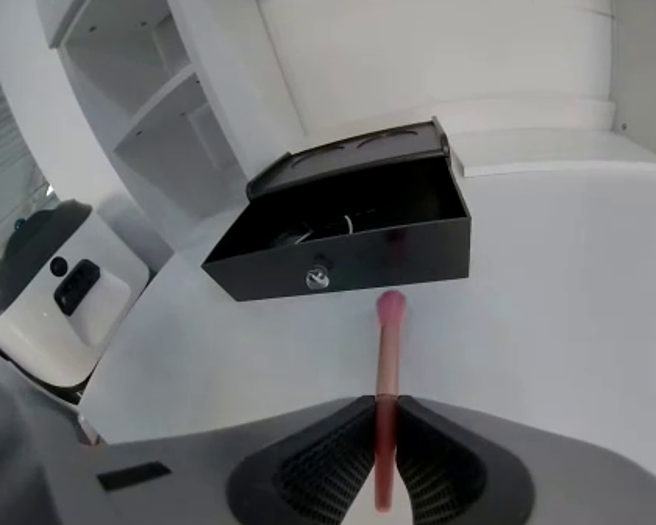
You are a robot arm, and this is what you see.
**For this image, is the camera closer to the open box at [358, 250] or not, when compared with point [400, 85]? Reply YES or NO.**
YES

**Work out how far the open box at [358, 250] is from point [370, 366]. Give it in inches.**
3.2 inches

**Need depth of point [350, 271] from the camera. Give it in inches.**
7.4 inches

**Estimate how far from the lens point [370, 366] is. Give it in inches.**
5.7 inches

